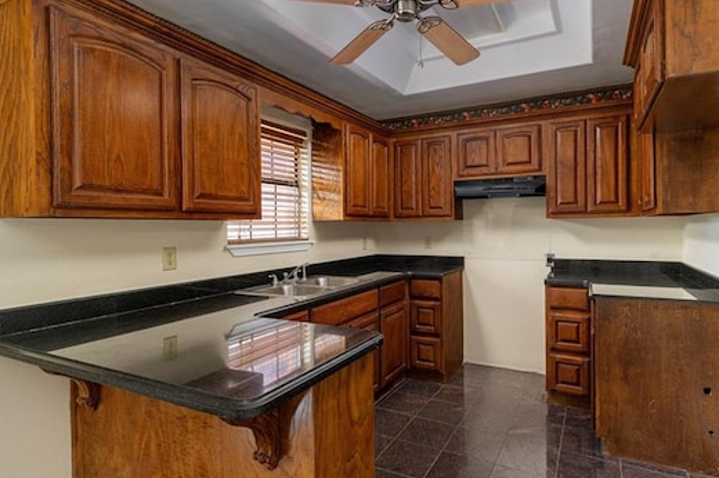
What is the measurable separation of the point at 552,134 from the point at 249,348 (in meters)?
2.81

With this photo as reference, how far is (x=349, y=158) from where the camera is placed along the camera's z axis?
10.7 feet

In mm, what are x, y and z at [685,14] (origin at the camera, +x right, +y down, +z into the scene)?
(1173, -809, 1296)

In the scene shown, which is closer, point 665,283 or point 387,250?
point 665,283

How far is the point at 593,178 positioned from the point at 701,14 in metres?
1.78

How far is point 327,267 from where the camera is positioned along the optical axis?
3463 mm

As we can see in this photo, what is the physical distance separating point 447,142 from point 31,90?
2842mm

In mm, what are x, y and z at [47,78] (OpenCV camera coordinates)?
(-1128, -591, 1525)

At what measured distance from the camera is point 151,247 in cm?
218

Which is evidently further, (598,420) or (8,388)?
(598,420)

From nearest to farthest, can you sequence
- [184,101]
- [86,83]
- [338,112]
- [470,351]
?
[86,83]
[184,101]
[338,112]
[470,351]

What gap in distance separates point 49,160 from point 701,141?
313 centimetres

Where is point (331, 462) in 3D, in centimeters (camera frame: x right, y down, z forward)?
(-8, 69, 127)

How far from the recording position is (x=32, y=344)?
5.06 ft

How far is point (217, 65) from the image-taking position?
2.16 meters

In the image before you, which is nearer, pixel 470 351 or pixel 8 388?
pixel 8 388

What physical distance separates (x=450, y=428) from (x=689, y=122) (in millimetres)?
2286

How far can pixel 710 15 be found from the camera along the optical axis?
4.14 feet

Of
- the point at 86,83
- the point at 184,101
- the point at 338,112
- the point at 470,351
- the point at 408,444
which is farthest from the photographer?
the point at 470,351

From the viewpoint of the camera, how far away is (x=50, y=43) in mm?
1524

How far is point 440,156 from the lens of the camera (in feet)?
11.7

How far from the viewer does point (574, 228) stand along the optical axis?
327 cm

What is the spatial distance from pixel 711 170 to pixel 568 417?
181cm
